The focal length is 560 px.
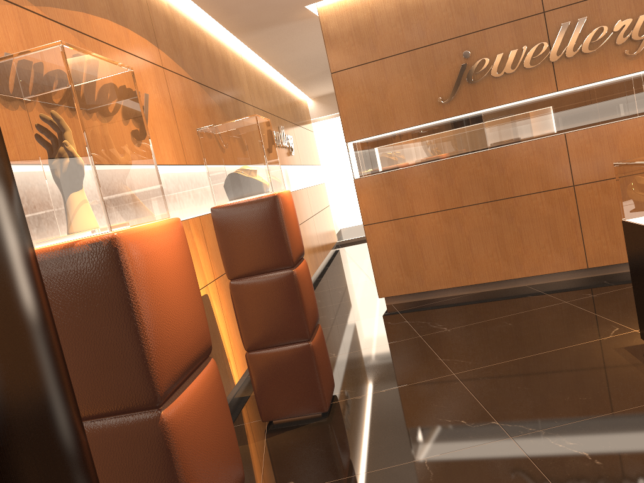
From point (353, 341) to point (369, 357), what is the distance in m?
0.56

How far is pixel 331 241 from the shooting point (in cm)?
1158

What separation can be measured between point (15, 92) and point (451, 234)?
4.92 m

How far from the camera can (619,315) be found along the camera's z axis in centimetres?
432

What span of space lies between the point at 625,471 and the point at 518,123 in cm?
380

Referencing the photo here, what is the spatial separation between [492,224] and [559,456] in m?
3.35

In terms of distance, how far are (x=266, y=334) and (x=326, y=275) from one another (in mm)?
5508

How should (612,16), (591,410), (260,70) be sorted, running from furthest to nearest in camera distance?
(260,70) > (612,16) > (591,410)

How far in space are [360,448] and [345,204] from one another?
968 centimetres

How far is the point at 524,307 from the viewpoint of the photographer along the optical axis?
5.06 metres

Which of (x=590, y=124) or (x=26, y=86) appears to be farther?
(x=590, y=124)

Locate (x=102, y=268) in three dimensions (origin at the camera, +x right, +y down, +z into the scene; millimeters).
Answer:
(-570, 69, 1446)

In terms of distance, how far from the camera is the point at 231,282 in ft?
11.8

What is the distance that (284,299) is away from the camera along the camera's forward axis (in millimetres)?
3561

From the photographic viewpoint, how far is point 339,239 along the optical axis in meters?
12.7

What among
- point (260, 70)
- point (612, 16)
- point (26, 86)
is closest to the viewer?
point (26, 86)

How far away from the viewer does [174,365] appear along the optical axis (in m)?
1.58

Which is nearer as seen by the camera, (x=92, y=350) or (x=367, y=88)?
(x=92, y=350)

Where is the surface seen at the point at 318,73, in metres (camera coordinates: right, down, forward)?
(-0.06, -2.88, 9.56)

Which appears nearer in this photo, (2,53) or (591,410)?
(2,53)

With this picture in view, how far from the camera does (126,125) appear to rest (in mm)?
1678

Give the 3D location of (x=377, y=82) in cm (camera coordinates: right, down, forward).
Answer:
(58, -166, 582)

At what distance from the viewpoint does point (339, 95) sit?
5.96 meters
